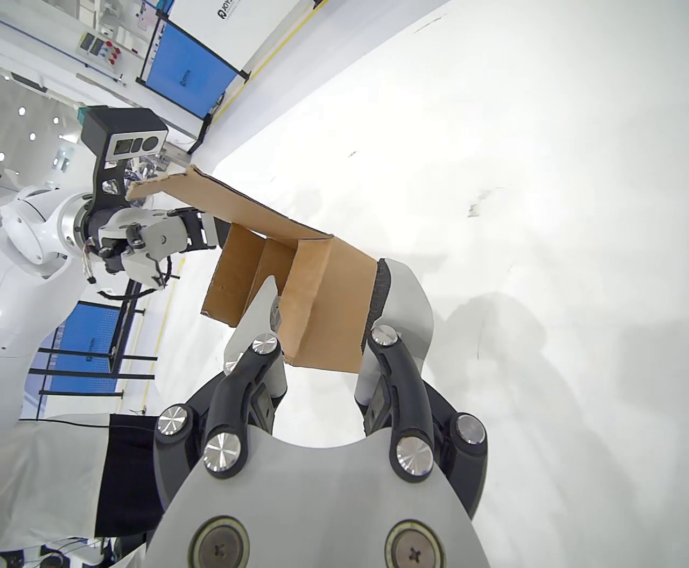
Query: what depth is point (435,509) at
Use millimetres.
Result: 49 millimetres
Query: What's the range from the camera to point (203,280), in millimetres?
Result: 546 millimetres
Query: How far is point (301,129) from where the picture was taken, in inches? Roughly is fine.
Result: 15 inches
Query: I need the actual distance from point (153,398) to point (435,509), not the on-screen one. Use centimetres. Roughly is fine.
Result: 341 centimetres
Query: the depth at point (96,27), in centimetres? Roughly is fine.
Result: 290 centimetres
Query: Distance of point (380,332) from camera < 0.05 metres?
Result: no
